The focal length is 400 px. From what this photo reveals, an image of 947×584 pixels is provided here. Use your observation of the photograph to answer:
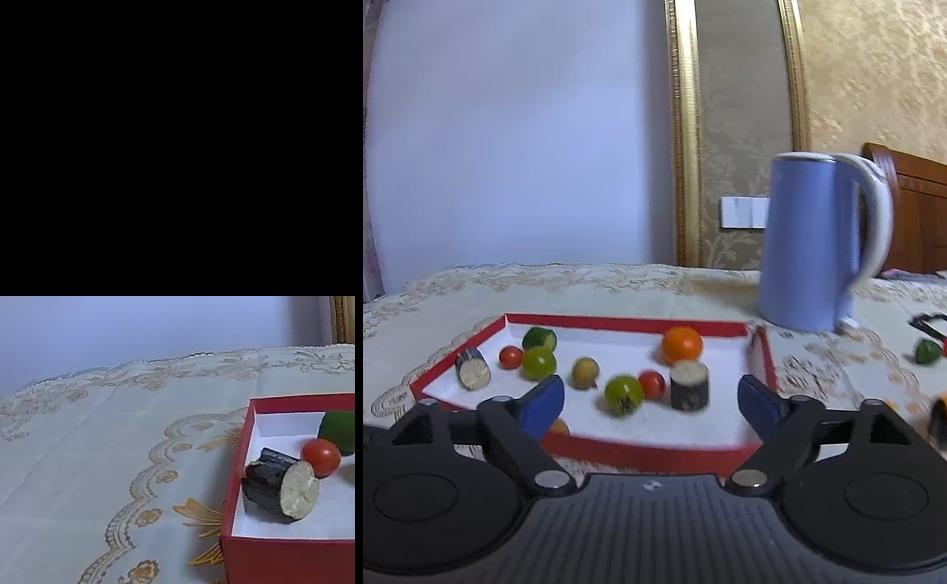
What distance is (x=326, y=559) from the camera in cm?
15.7

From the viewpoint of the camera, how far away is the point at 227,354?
66.5cm

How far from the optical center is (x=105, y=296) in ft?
3.058

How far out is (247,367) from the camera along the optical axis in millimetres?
559

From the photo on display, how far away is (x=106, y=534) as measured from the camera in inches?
9.74

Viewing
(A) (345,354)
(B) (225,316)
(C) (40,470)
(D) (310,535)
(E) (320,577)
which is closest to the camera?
(E) (320,577)

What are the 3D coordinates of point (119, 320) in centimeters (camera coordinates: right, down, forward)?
(-14.7, -30.0, 95.1)

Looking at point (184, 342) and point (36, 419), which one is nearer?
point (36, 419)

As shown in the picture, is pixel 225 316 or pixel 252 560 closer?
pixel 252 560

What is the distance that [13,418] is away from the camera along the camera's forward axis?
56.6 cm

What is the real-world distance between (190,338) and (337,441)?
29.21 inches

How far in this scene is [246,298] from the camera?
0.914 metres

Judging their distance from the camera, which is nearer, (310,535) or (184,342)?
(310,535)

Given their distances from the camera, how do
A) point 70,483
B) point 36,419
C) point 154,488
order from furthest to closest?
point 36,419, point 70,483, point 154,488

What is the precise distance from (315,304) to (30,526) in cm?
86.9

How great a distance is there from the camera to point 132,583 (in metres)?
0.198

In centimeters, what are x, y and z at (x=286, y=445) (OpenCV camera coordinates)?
(8.7, 0.3, 30.9)

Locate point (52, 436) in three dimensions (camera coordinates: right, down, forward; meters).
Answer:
(-0.147, -0.007, 0.453)

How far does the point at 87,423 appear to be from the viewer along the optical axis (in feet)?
1.524

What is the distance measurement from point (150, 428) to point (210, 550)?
8.53 inches

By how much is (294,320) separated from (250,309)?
11.1 cm

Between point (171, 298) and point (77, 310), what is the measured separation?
0.766 ft

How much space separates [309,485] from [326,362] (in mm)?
363
